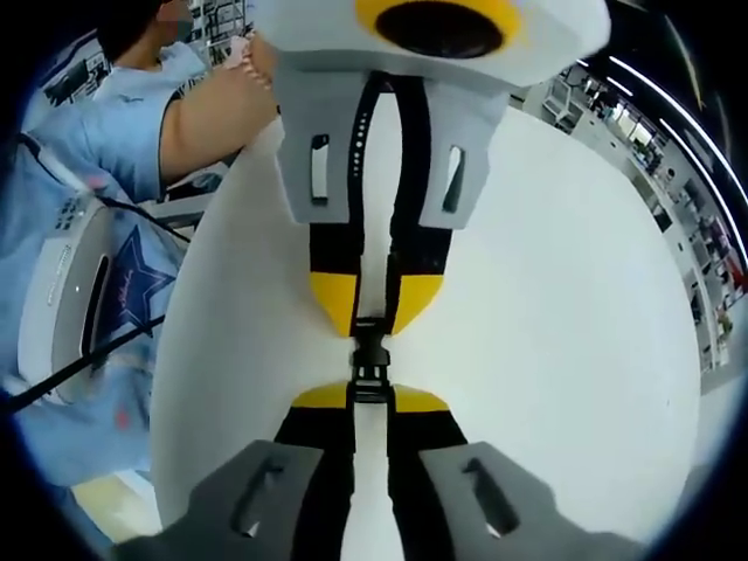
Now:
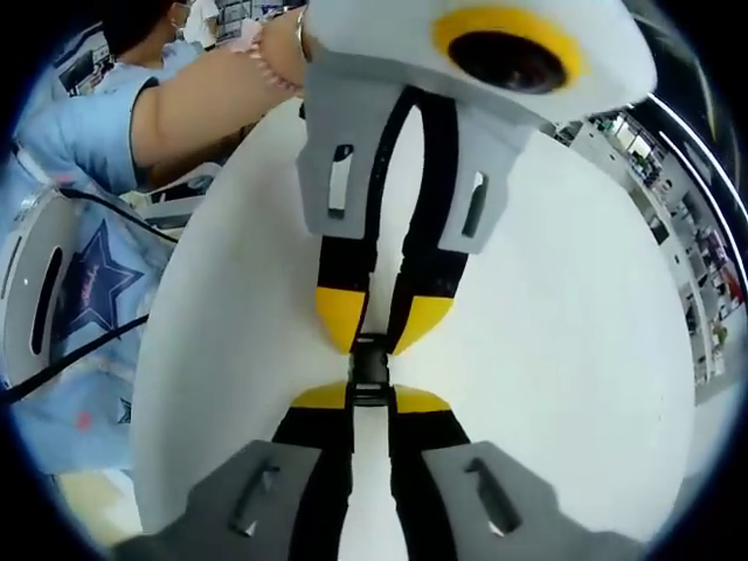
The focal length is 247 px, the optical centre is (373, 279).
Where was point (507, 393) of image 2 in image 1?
[506, 369]
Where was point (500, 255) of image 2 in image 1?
[496, 240]
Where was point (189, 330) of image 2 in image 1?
[208, 324]
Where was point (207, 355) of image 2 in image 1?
[227, 346]
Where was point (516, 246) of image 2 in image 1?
[511, 231]
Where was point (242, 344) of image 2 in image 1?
[260, 333]
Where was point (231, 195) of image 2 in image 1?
[238, 195]
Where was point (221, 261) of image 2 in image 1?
[234, 258]
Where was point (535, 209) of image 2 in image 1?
[531, 195]
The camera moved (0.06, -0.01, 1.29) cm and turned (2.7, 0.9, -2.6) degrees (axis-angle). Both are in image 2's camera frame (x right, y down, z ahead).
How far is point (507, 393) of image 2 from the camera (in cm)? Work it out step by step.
In image 1: (506, 369)
Lens distortion: too large to triangulate
Depth by eye: about 12.5 cm
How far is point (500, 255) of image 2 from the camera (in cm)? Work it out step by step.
In image 1: (496, 240)
Lens distortion: too large to triangulate
Depth by eye: about 18.2 cm
